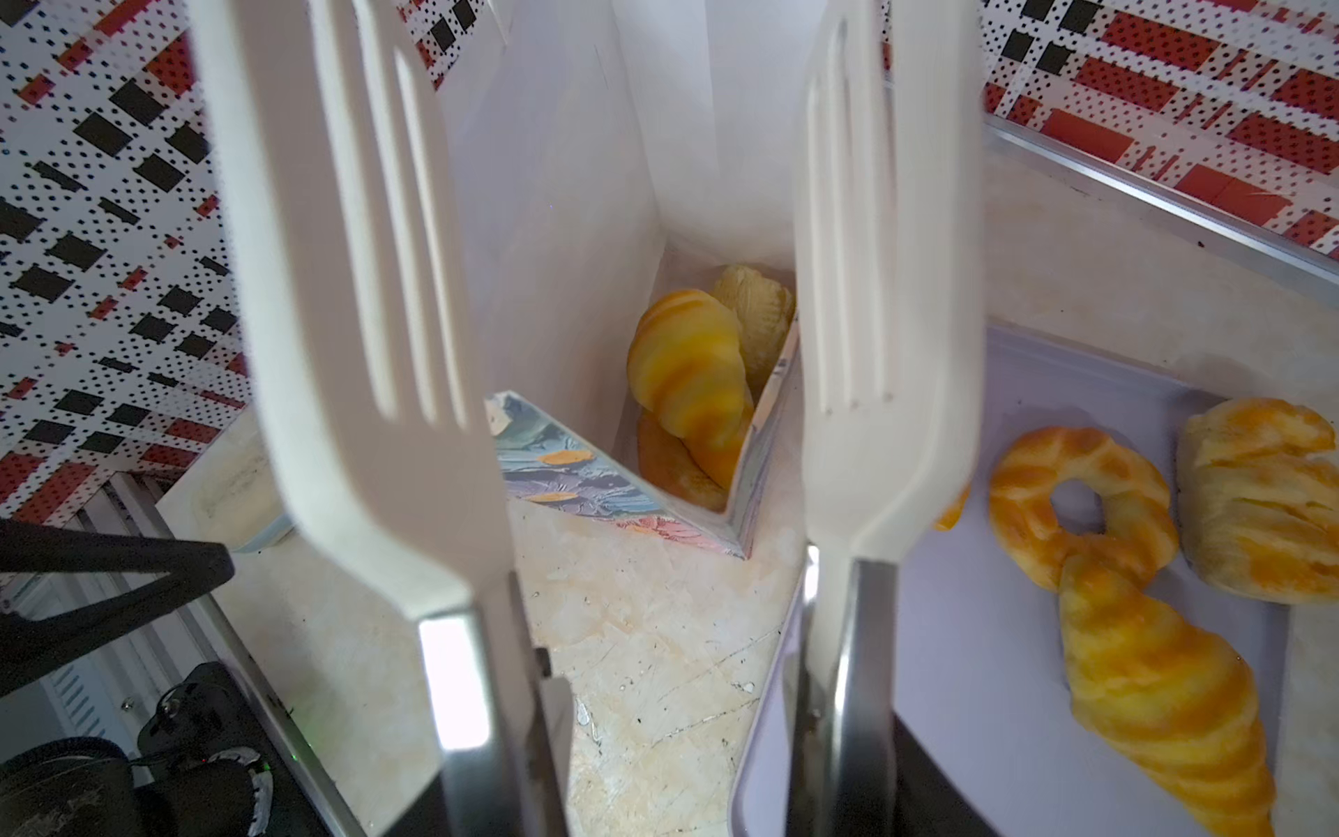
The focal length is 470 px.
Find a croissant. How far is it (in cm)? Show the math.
Position in the image: (1160, 681)
Endpoints: (1121, 753), (1219, 636)
Apparent size = √((1219 − 1121)² + (753 − 636)²) = 153 px
Real size ≈ 7.7 cm
Distance from the camera = focal length × real size / apparent size = 470 × 7.7 / 153 = 23.7 cm
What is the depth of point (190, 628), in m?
0.394
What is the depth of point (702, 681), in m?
0.325
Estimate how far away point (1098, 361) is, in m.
0.336
